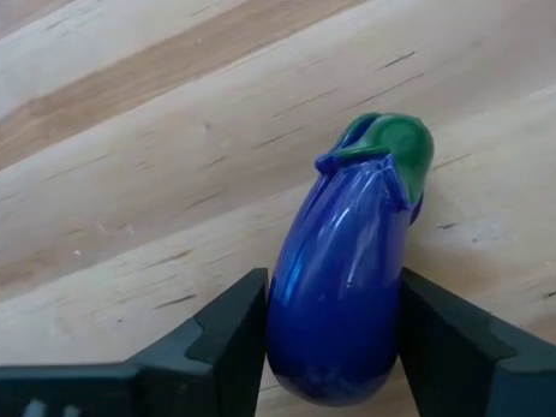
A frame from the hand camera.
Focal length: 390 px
Edge to edge, how wide is the purple toy eggplant? Report lengths in m. Tell me briefly.
In reality, the purple toy eggplant is 0.027 meters wide.

longest dimension the purple toy eggplant
Report lengths in m. Tell me briefly.
At full length, the purple toy eggplant measures close to 0.071 meters.

Find the distance between the purple toy eggplant and the camera. Report lengths in m. Tell me briefly.
The distance between the lens and the purple toy eggplant is 0.083 meters.

